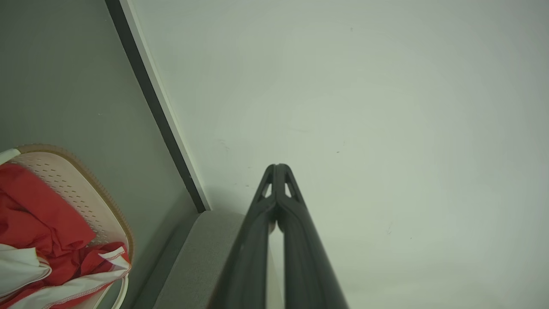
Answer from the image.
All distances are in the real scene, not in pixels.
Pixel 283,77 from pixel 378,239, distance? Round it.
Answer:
75 cm
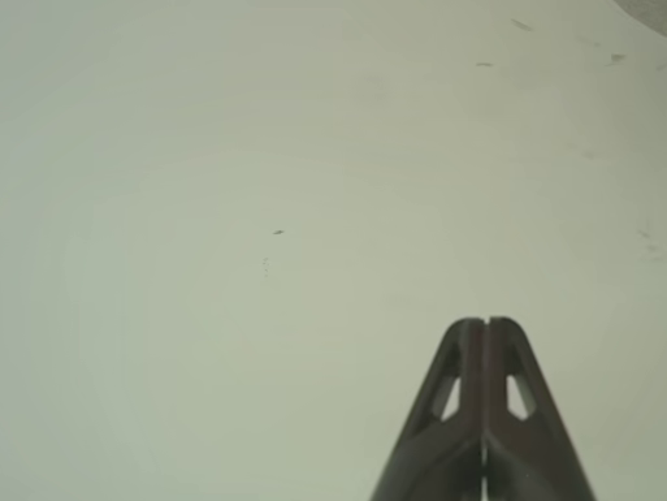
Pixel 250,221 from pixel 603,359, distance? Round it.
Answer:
41 cm
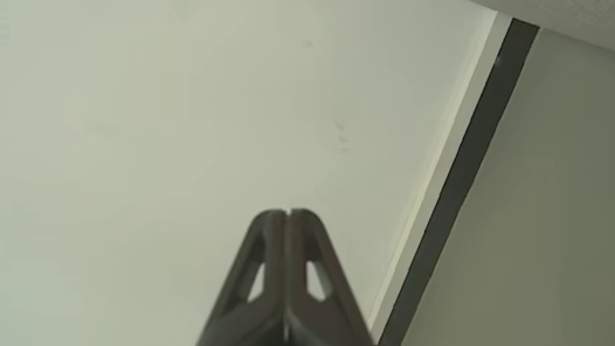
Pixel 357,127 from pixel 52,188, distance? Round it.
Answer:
37 cm
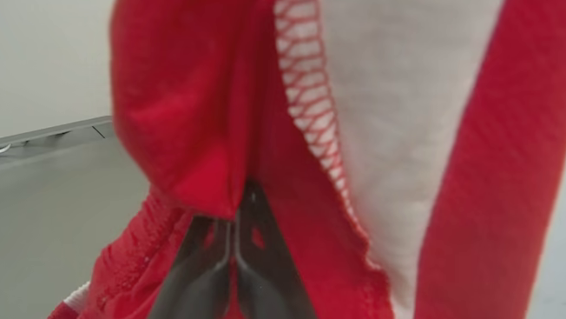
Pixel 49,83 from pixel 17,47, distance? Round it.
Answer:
8 cm
